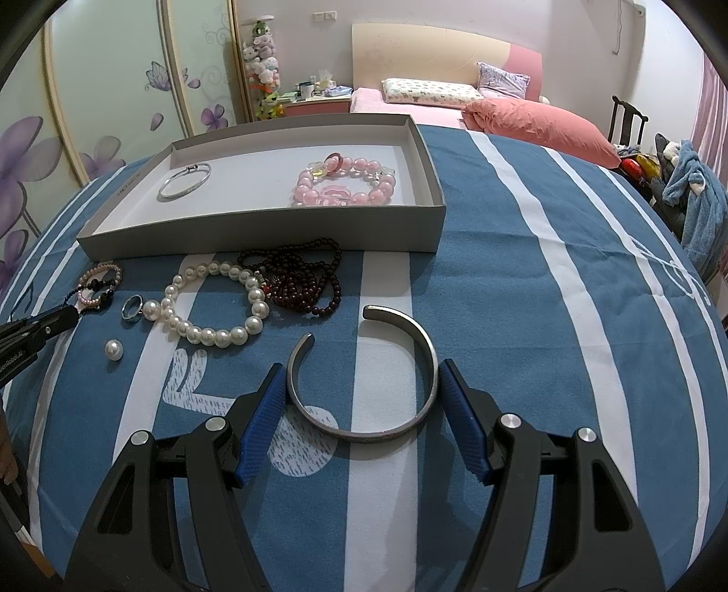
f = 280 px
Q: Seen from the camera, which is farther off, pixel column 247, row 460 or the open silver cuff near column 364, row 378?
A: My answer is the open silver cuff near column 364, row 378.
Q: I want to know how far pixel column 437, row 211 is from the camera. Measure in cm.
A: Close to 14.3 cm.
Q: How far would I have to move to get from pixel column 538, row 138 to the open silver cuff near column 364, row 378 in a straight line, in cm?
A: They're about 116.9 cm apart.
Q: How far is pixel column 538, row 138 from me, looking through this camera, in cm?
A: Depth: 81.1 cm.
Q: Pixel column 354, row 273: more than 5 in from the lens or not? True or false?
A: True
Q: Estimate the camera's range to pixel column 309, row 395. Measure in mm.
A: Estimated at 116 mm.
